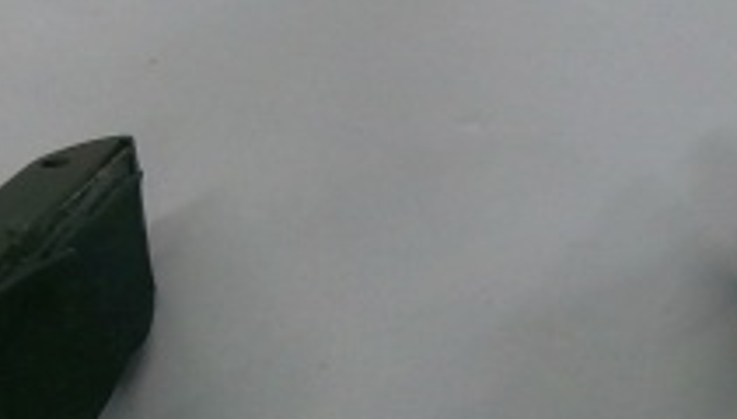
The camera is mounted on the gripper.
Can you tell me which is farther away, the surface at x=661, y=232 or the surface at x=78, y=309? Between the surface at x=78, y=309 and the surface at x=661, y=232, the one that lies farther from the camera is the surface at x=661, y=232.
quick q: the surface at x=344, y=378 under 23 centimetres from the cam? Yep
Find out if the surface at x=647, y=214 is farther than 5 centimetres from the camera Yep
Depth reading at the surface at x=448, y=333? The range from the camera to the surface at x=448, y=333 is 10 centimetres.
Calculate the distance from the surface at x=448, y=333 to the surface at x=661, y=232. A string stretched from the surface at x=448, y=333 to the surface at x=661, y=232 would measure 3 centimetres.
What distance is the surface at x=75, y=61 from the camera at? The distance between the lens and the surface at x=75, y=61 is 12 centimetres.
Guess how far the surface at x=323, y=113 is from the lens. The surface at x=323, y=113 lies at roughly 12 centimetres from the camera.
